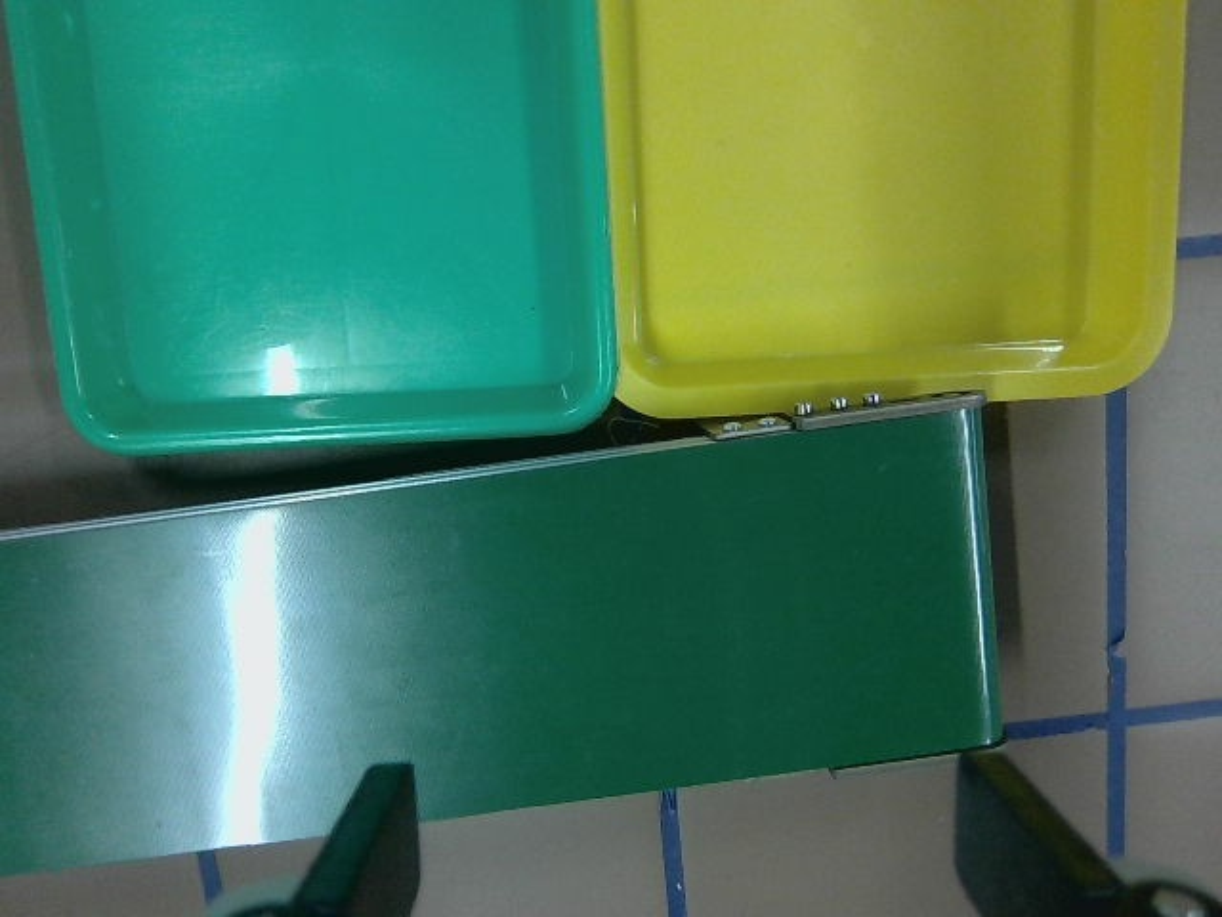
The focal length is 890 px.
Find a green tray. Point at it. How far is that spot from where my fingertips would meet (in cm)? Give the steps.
Where the fingertips would meet: pixel (680, 778), depth ≈ 16.0 cm
Green tray: pixel (319, 214), depth ≈ 41.0 cm
Forward = object depth - fingertip depth = 41.0 - 16.0 = 25.0 cm
Right of the fingertips ≈ -14.8 cm
Down from the fingertips ≈ -17.0 cm
Distance = sqrt(forward^2 + right^2 + down^2) = sqrt(25.0^2 + (-14.8)^2 + (-17.0)^2) = 33.7 cm
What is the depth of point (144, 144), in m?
0.403
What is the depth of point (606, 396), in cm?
39.7
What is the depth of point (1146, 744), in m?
0.467
